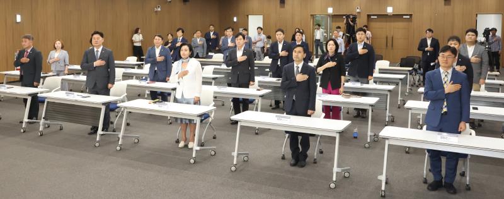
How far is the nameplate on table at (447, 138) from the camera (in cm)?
404.7
